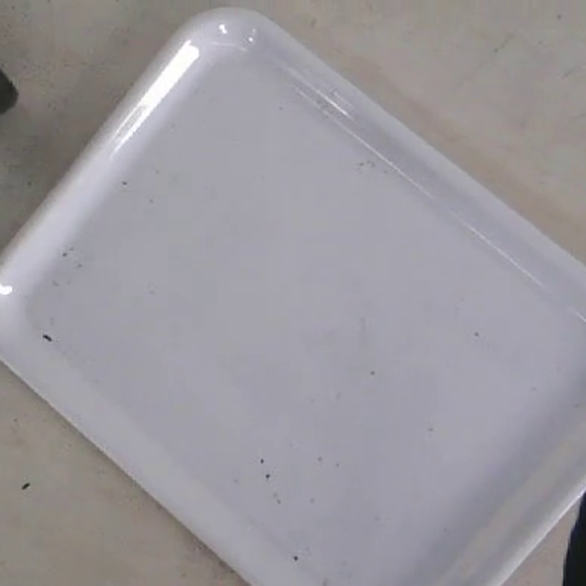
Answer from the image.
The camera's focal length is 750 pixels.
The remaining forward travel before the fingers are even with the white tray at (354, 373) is 202 mm.
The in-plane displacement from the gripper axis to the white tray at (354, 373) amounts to 43 mm right and 59 mm down.
